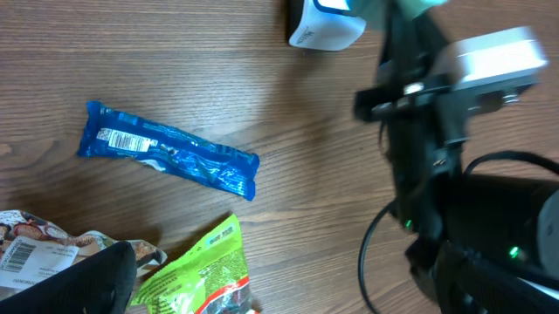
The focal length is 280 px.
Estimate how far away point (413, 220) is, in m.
0.242
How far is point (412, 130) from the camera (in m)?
0.221
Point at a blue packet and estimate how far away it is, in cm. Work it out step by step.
Position in the image: (123, 135)
Opposite edges: (85, 127), (255, 172)
Size in the image = sqrt((255 - 85)^2 + (172 - 127)^2) = 176 px
Real size ≈ 18.7 cm
Depth = focal length * real size / size in the image = 280 * 18.7 / 176 = 29.8 cm
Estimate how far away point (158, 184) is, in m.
0.330
